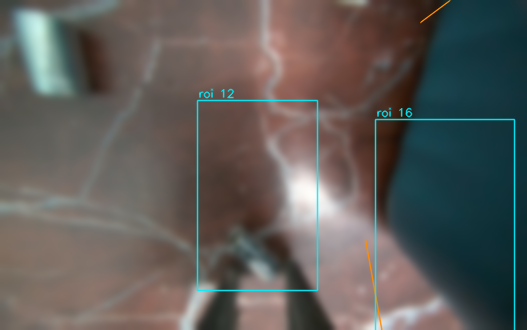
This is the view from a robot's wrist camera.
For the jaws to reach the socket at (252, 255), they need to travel 0.005 m to the left, 0.014 m up and 0.004 m back.
